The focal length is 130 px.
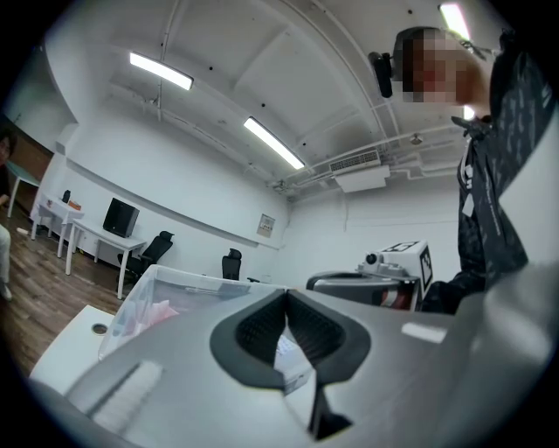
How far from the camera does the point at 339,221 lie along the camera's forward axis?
2688 millimetres

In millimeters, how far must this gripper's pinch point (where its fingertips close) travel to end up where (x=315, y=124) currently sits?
2597

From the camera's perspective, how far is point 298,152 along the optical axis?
254.6 centimetres

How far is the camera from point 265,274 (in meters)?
3.403

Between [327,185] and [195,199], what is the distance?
2963 millimetres

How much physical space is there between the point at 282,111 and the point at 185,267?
133.42 inches

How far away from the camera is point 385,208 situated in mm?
2071

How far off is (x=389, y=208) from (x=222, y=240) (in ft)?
11.271

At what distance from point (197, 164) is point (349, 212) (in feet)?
10.995

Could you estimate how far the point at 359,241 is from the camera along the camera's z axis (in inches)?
88.02

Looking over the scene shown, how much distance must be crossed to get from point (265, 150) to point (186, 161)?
5.541ft

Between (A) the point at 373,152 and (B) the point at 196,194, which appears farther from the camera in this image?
(B) the point at 196,194

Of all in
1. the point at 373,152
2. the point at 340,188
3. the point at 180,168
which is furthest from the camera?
the point at 340,188

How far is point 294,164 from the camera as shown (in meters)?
2.198

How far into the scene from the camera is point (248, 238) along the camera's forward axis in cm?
309.0

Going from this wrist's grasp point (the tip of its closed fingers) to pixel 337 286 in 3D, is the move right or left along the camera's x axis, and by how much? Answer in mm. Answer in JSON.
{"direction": "right", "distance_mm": 47}

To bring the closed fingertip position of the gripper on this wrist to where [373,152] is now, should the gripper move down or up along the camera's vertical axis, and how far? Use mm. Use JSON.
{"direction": "up", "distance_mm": 1117}

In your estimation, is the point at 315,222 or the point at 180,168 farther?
the point at 315,222

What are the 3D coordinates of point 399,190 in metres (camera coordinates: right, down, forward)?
(2.182, -0.617, 1.955)

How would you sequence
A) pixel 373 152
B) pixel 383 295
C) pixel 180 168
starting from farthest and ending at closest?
pixel 180 168
pixel 373 152
pixel 383 295

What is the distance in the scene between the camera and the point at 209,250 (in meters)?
2.564

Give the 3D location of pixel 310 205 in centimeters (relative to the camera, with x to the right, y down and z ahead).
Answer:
(73.7, -48.3, 345.0)

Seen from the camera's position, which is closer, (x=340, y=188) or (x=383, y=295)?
(x=383, y=295)

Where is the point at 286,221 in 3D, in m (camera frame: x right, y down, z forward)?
(0.095, -0.044, 3.855)

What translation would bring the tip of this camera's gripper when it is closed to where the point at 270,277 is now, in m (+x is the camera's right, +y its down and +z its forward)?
(-0.351, 1.445, 3.351)

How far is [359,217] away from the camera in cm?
240.3

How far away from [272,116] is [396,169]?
7.368ft
